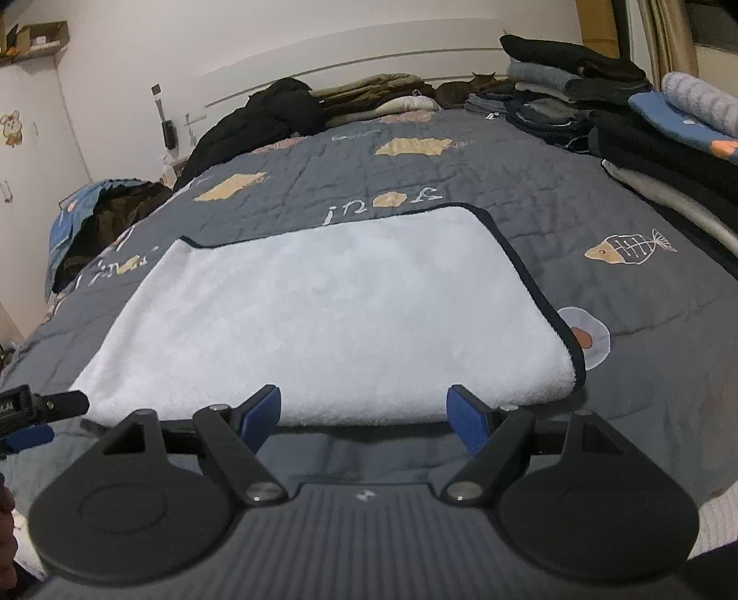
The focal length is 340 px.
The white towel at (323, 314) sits 27.8 cm from the camera.
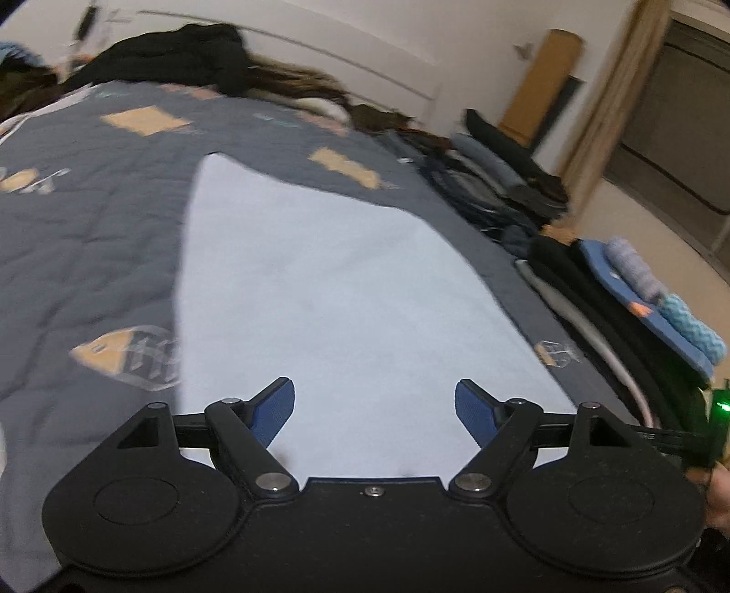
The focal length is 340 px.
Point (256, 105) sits 102.5 cm from the camera.
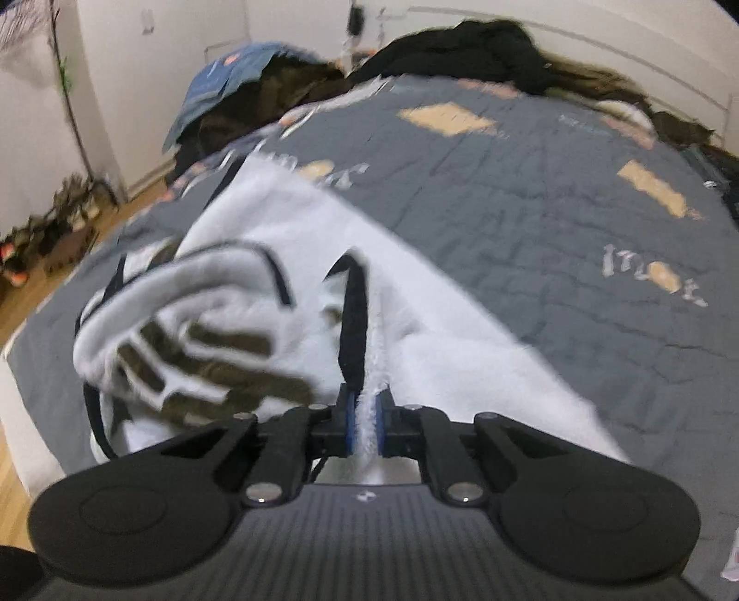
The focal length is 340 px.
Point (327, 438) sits 8.6 cm from the camera.
